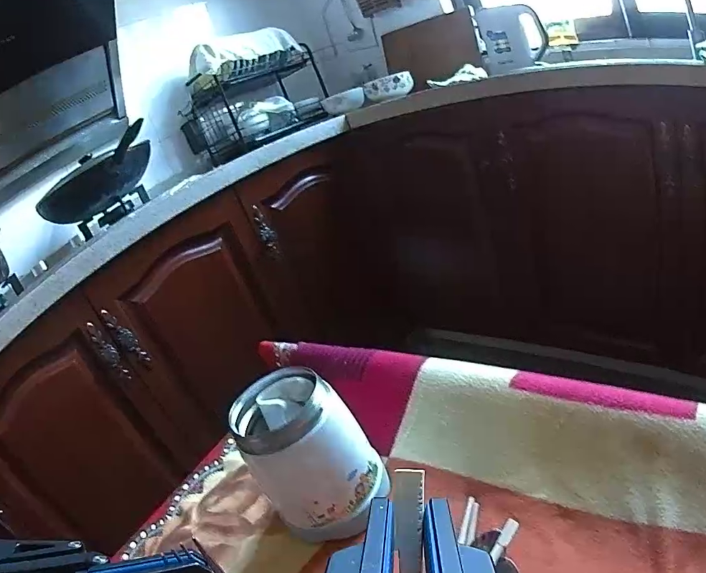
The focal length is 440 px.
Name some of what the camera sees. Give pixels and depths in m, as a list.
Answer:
- wok (97, 189): 0.897 m

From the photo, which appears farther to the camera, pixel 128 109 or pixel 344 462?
pixel 128 109

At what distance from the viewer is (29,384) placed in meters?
0.659

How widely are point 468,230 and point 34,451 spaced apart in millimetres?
1109

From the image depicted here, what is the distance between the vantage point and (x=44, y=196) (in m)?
0.860

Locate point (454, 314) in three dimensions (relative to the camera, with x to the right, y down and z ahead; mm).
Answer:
(305, 80, 1314)

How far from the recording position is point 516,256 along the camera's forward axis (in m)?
1.059

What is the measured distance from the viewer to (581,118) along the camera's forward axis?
0.769 m

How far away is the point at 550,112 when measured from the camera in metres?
0.809

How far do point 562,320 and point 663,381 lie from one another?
0.314 meters

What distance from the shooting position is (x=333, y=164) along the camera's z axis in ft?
3.843

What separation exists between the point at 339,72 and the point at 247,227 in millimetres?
1084

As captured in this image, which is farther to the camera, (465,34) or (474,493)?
(465,34)

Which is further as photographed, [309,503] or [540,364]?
[540,364]

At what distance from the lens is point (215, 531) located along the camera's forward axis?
1.290ft

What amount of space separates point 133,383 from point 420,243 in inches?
32.46

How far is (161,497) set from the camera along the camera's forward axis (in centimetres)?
83.6

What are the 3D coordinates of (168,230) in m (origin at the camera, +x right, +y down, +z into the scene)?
(-0.381, -0.133, 0.866)
